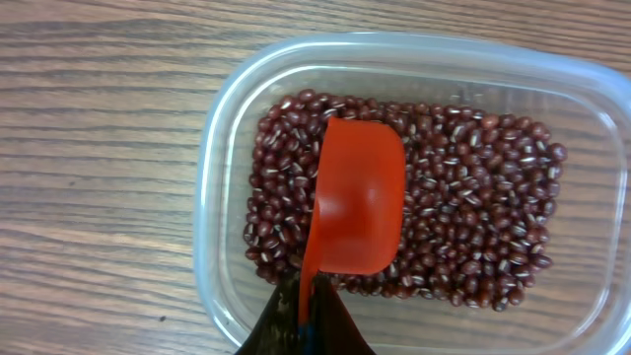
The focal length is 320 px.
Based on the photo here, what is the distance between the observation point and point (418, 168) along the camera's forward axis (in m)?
0.144

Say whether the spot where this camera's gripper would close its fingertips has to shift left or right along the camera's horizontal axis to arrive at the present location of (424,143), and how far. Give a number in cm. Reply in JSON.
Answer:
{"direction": "right", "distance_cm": 5.0}

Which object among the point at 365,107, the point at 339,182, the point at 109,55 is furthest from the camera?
the point at 109,55

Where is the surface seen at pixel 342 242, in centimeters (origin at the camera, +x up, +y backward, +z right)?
(-2.2, -10.8, 1.0)

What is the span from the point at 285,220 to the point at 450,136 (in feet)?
0.271

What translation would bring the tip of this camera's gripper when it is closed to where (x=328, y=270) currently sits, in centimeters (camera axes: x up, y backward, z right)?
(0.1, -2.0, 0.6)

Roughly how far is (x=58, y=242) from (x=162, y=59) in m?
0.116

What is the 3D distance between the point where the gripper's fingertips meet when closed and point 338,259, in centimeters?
1.9

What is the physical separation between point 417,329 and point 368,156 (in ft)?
0.422

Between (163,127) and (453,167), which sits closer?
(453,167)

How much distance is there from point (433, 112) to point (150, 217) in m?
0.157

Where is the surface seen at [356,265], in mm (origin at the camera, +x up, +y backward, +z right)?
(-32, -112, 15)

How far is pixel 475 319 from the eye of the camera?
0.186 metres

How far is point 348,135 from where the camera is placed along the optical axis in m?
0.116

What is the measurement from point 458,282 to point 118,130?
0.191 metres

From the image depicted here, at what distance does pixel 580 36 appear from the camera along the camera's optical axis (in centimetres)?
17.7

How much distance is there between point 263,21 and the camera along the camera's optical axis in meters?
0.172

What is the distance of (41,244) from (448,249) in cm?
21.6

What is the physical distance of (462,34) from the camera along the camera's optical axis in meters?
0.175

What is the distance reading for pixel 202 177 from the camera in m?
0.102

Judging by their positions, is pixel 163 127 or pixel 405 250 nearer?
pixel 405 250

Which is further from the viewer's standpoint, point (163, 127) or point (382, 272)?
point (163, 127)

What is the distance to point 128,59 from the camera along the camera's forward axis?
0.562 ft

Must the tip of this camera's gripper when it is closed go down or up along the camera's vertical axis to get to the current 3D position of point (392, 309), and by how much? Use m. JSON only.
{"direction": "down", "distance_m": 0.042}

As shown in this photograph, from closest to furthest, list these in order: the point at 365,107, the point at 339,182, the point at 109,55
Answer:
the point at 339,182 < the point at 365,107 < the point at 109,55

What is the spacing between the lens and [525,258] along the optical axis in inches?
5.60

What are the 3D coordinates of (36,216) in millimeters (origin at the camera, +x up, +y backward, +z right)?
(-22, -175, -153)
